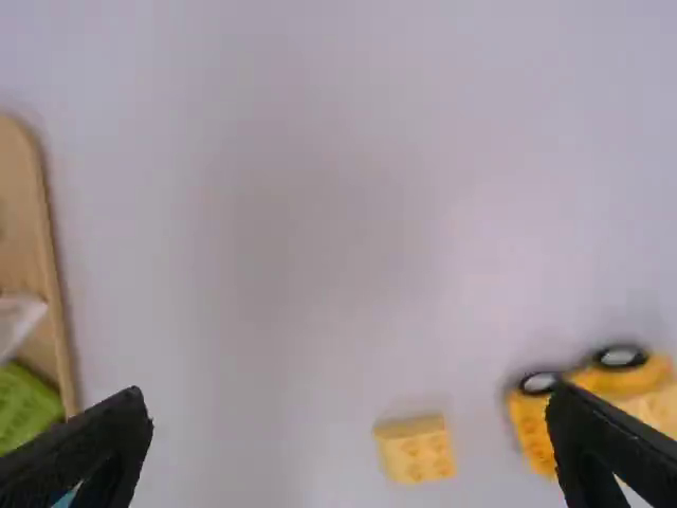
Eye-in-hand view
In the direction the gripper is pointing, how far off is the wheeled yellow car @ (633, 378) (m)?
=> 0.113 m more.
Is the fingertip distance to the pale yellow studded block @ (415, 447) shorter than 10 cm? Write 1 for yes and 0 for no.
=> 0
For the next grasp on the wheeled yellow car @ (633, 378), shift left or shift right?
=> I'm going with right.
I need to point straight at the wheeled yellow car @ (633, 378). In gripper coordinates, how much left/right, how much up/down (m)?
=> The gripper should go 0.166 m right and 0.095 m down.
